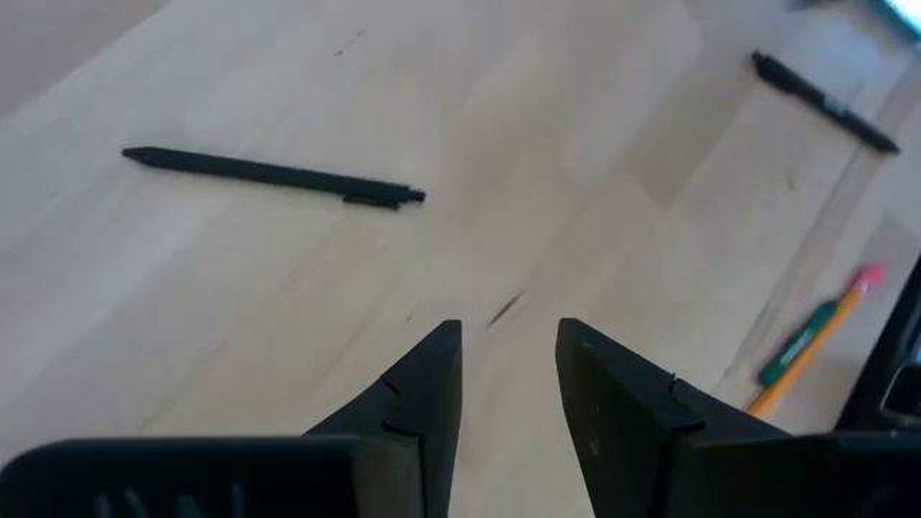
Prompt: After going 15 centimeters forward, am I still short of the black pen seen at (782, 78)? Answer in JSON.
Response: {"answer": true}

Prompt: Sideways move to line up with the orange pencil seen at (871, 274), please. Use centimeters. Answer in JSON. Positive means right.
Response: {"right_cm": 28.4}

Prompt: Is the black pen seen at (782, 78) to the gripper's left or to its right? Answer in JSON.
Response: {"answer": "right"}

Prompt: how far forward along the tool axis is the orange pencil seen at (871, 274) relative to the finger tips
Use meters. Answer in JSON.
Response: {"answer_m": 0.216}

